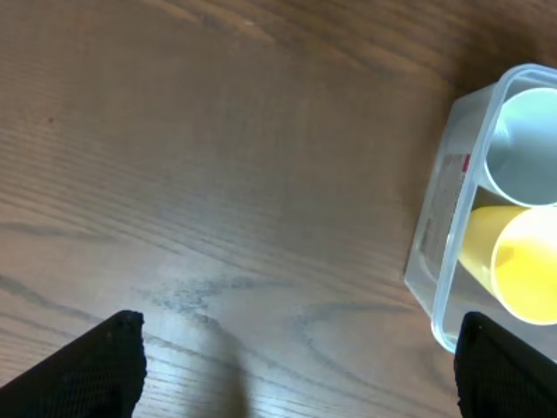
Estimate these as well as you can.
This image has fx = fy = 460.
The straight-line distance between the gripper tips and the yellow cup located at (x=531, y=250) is 283 mm.
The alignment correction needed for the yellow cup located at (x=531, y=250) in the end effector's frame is 169 mm right and 117 mm down.
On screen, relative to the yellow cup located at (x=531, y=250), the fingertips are lower.
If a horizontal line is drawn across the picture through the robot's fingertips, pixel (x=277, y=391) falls below it.
